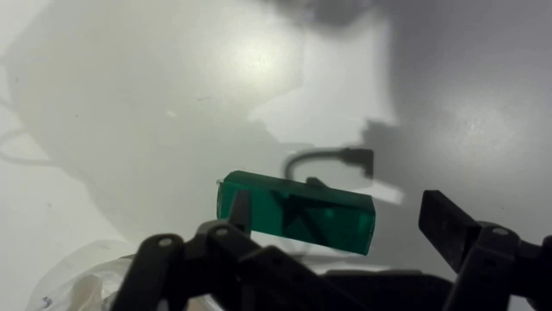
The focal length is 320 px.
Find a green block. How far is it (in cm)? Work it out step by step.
Location: (321, 215)
Edge pixels: (218, 193), (373, 226)
Span in pixels = √((373 - 218)² + (226 - 193)²) = 158 px
True span ≈ 11.4 cm
Distance from the camera = focal length × true span / span in pixels = 320 × 11.4 / 158 = 23.1 cm
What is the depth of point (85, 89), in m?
0.275
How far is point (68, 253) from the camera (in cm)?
31.5
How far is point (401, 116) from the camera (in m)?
0.234
